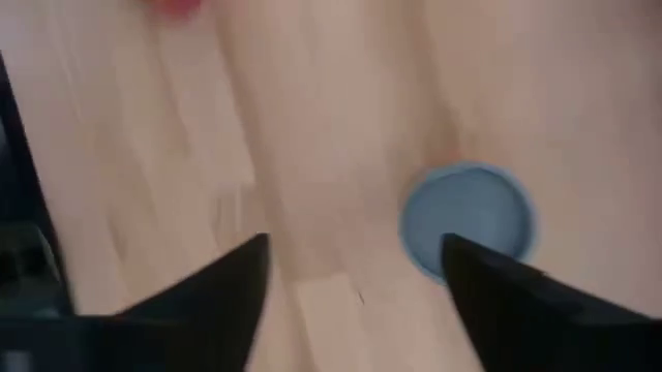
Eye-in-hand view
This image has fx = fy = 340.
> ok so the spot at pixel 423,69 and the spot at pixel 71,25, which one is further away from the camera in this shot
spot at pixel 71,25
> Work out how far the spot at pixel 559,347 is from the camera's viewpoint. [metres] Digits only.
0.061
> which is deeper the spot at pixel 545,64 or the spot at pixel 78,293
spot at pixel 78,293
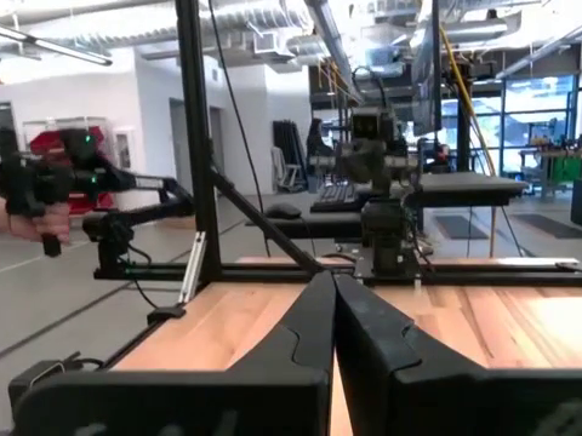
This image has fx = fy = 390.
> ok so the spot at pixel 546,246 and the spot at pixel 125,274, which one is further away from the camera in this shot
spot at pixel 546,246
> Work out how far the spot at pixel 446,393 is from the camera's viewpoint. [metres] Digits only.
0.043
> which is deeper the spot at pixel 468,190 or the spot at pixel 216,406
spot at pixel 468,190
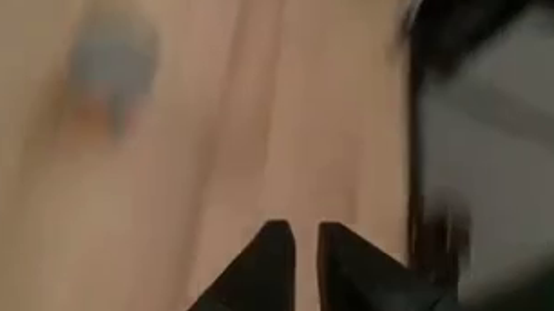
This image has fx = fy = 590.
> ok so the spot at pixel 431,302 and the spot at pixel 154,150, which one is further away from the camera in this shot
spot at pixel 154,150
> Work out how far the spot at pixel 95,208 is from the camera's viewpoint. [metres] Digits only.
0.415
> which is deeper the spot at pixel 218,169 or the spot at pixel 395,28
spot at pixel 395,28
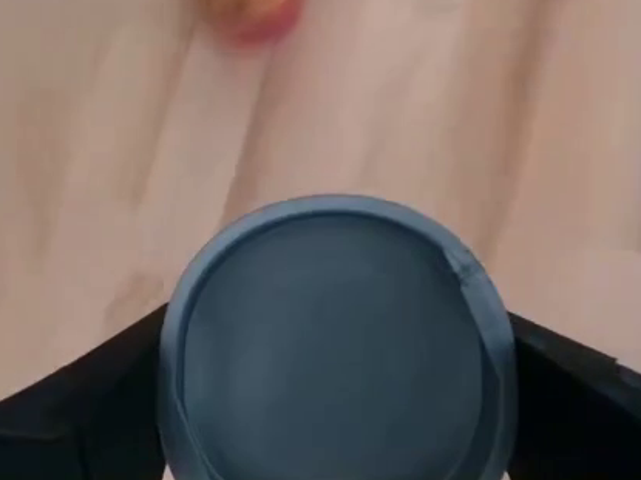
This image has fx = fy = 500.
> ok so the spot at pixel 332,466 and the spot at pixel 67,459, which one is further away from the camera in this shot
spot at pixel 332,466
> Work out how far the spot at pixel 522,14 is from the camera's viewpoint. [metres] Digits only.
0.265
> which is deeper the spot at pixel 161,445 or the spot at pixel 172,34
spot at pixel 172,34
